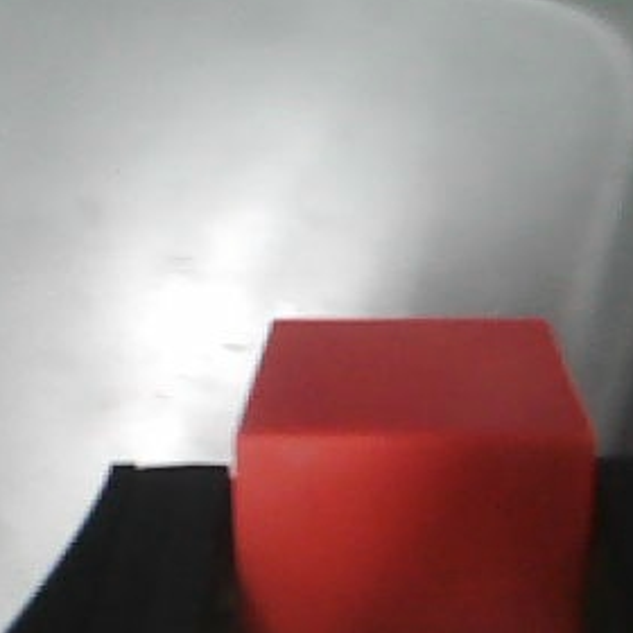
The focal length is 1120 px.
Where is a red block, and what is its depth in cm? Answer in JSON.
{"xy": [417, 475], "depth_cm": 10.3}
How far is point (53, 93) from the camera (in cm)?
23.5
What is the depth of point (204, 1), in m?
0.236
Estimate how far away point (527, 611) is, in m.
0.108
